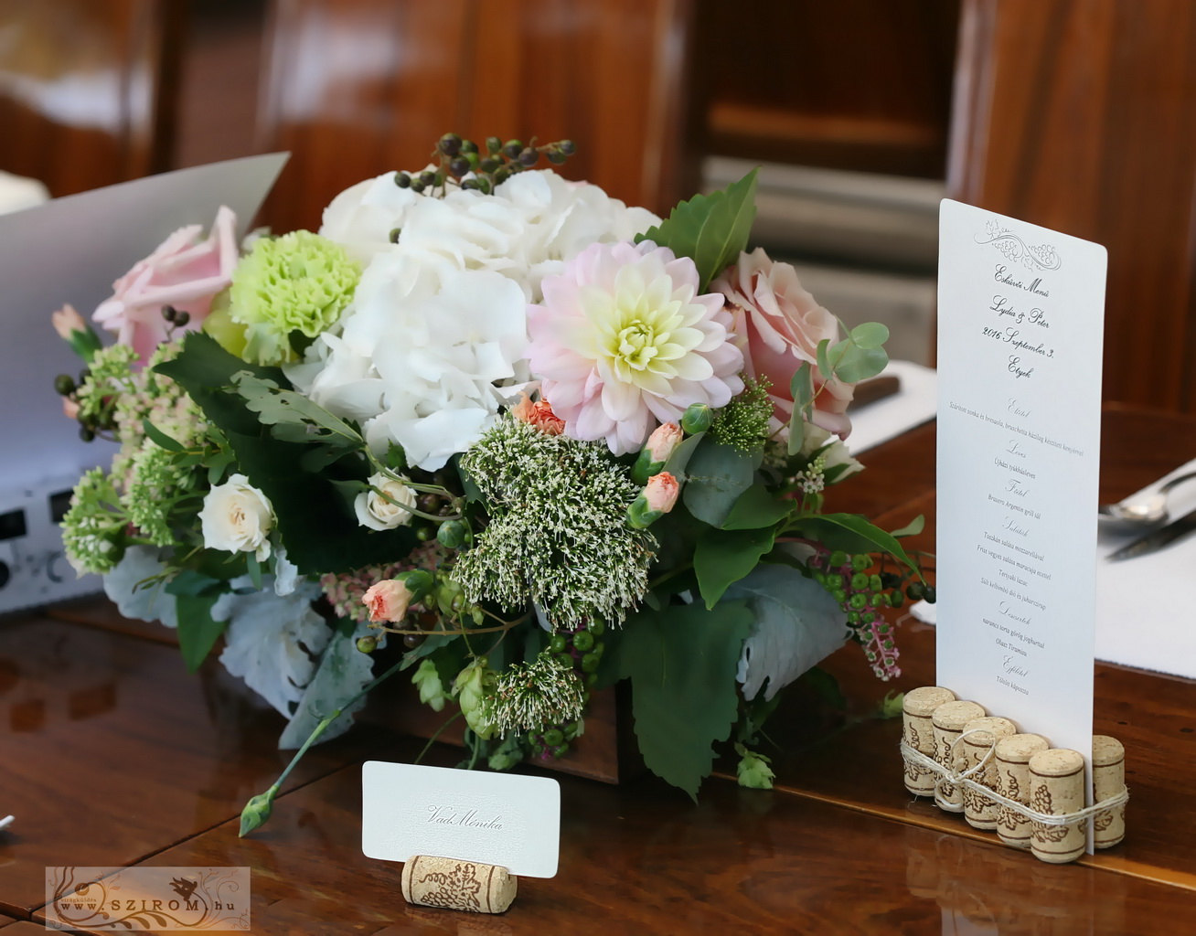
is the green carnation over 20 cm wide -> No.
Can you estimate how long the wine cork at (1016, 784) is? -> 4.4 cm.
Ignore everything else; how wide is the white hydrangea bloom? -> 13.9 cm.
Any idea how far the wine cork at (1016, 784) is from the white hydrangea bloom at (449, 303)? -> 30.7 cm.
